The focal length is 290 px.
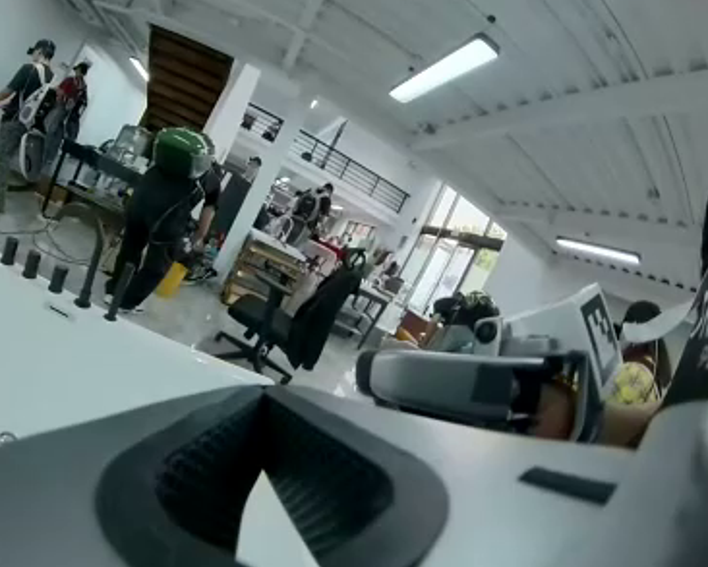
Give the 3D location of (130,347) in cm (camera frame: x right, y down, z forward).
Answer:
(-58.0, 19.4, 62.5)

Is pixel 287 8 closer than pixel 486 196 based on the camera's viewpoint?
Yes

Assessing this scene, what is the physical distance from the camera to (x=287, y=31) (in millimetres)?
2155

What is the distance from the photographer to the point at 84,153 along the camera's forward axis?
171.1 centimetres

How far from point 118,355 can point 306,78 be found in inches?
127.17

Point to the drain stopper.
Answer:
(6, 438)

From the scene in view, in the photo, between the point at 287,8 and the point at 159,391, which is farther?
the point at 287,8

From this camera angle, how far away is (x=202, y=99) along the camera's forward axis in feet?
10.002

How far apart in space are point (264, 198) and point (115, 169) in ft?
5.243

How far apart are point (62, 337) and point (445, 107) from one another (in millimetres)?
3282

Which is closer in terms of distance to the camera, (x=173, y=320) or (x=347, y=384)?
(x=173, y=320)

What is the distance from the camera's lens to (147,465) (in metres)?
0.053

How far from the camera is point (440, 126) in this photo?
3.014 metres

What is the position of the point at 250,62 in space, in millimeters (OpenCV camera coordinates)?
(-993, -2416, 2489)

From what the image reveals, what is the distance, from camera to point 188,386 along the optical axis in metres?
0.657

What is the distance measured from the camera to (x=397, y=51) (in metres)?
2.047

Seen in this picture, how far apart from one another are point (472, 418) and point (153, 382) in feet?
2.404

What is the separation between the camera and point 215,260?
2.947 m
